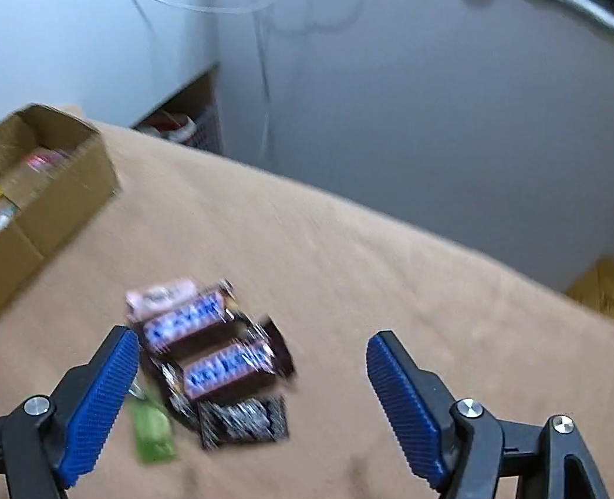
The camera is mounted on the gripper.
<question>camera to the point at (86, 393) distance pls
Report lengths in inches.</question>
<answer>2.7</answer>
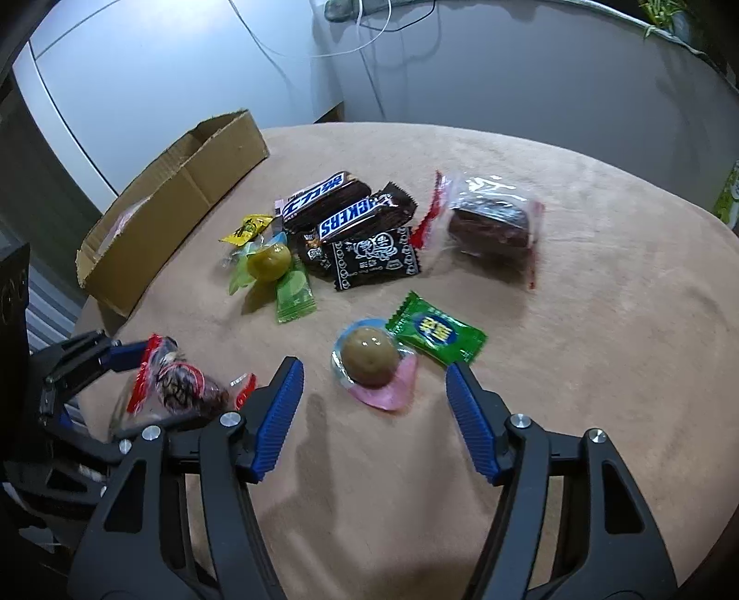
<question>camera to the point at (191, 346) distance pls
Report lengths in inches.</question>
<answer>6.5</answer>
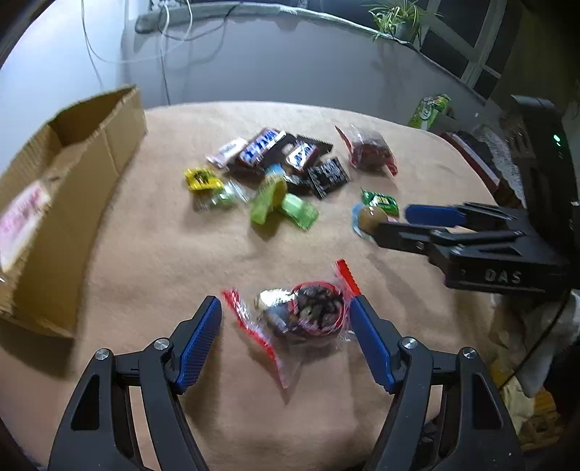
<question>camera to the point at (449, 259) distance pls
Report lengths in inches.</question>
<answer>3.4</answer>
